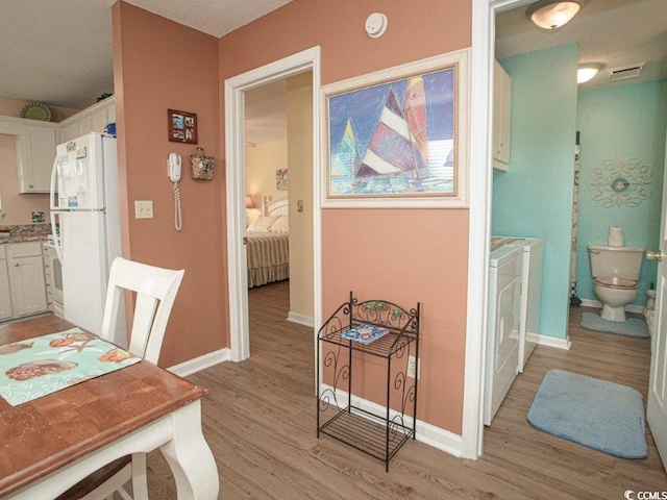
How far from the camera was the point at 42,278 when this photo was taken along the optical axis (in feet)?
13.3

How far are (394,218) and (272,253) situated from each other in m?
3.97

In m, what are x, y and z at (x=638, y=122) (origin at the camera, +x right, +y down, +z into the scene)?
(3.05, -1.28, 3.83)

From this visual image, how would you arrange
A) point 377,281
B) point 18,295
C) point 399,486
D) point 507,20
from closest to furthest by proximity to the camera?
point 399,486
point 377,281
point 507,20
point 18,295

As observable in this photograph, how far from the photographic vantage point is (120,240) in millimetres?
2498

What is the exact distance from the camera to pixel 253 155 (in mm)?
7797

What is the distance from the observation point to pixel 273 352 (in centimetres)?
312

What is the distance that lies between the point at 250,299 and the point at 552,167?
3.60 m

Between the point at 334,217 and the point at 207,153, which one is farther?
the point at 207,153

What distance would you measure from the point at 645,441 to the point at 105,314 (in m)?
2.58

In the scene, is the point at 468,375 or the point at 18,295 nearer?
the point at 468,375

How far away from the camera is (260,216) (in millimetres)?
7469

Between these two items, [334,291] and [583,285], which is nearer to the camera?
[334,291]

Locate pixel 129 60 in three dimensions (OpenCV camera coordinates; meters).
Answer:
(-1.23, -1.14, 2.31)

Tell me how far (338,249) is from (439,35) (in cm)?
117

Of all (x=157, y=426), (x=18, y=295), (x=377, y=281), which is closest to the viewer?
(x=157, y=426)

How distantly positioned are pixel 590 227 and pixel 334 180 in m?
3.47

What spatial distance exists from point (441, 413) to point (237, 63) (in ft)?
8.37

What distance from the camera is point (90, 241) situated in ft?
8.19

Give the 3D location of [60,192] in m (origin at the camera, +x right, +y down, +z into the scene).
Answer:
(-1.97, -0.42, 2.77)

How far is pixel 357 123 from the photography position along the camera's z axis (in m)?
2.03

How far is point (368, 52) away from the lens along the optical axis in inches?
78.1

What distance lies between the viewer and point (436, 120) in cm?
177
